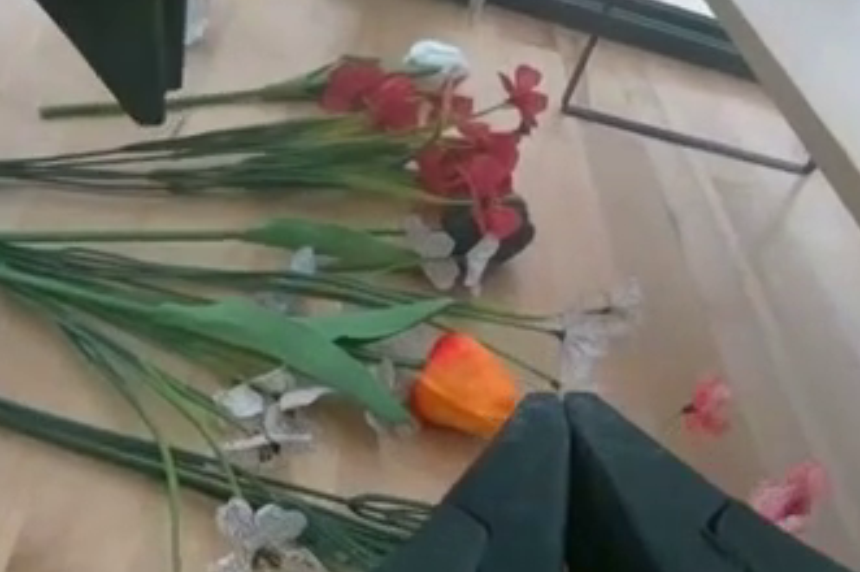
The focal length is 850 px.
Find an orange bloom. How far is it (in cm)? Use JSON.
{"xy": [463, 393], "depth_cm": 32.0}
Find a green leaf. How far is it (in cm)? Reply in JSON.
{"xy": [232, 321], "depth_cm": 31.9}
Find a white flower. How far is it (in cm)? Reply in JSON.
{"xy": [424, 63], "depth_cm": 51.5}
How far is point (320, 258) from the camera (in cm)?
38.3
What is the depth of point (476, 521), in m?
0.072
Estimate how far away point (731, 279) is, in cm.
49.0
